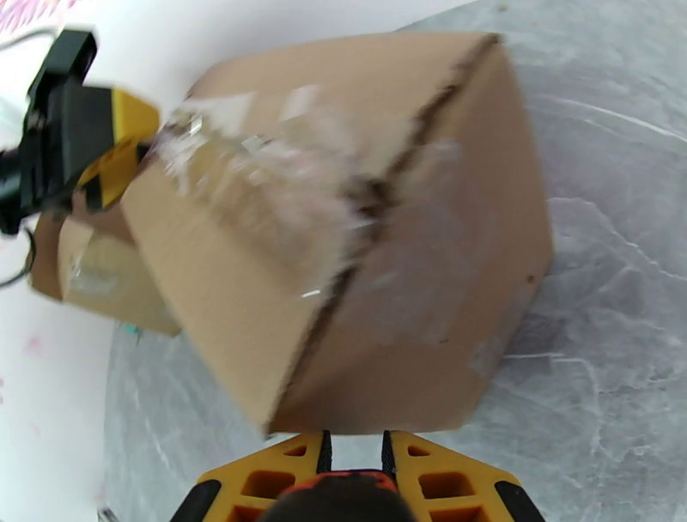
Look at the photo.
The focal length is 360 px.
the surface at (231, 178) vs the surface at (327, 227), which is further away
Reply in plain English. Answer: The surface at (231, 178) is farther.
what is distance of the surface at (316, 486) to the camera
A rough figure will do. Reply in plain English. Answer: Close to 56 millimeters.
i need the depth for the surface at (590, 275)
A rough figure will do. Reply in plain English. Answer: Close to 187 millimeters.
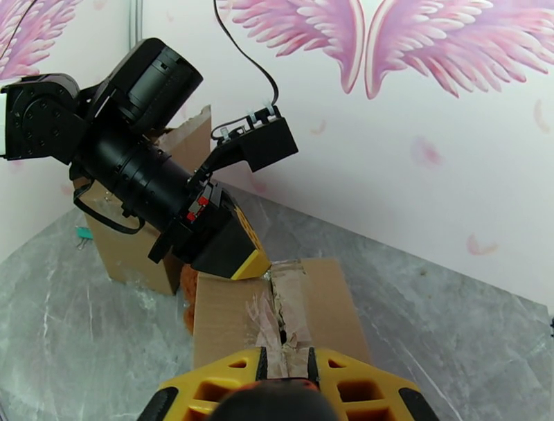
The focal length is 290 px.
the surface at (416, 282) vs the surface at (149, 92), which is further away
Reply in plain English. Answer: The surface at (416, 282) is farther.
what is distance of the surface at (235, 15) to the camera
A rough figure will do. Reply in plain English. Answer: Close to 470 millimeters.
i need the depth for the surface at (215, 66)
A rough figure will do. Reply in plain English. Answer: Close to 551 millimeters.
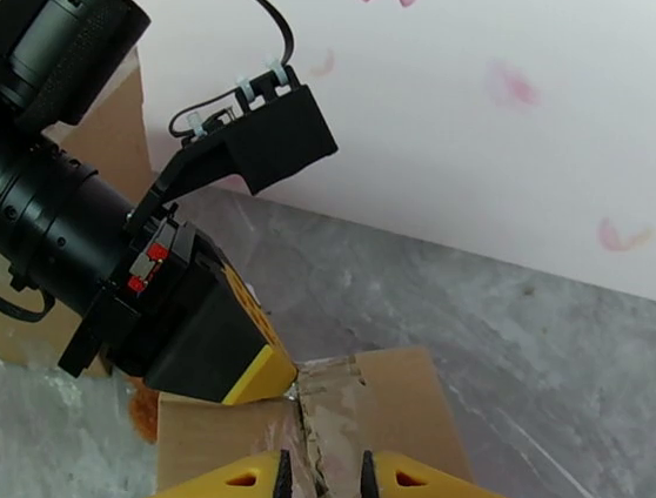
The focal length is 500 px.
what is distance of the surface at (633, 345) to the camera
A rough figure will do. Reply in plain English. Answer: Close to 439 millimeters.
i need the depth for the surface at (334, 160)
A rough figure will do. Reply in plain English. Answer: Close to 559 millimeters.
